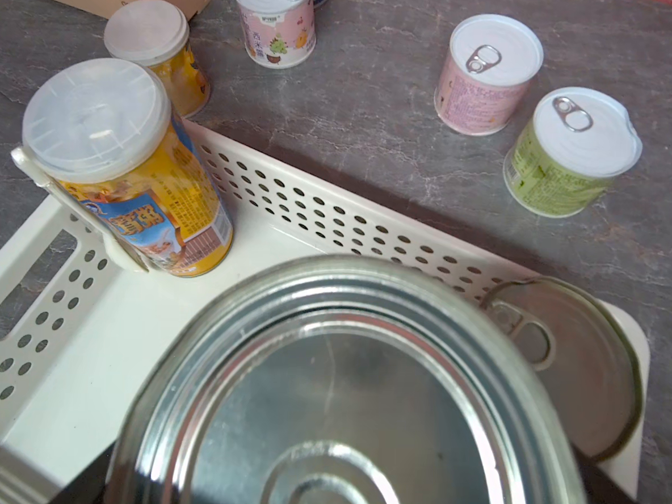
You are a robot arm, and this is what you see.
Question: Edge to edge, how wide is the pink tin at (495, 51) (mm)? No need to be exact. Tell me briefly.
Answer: Something like 69 mm.

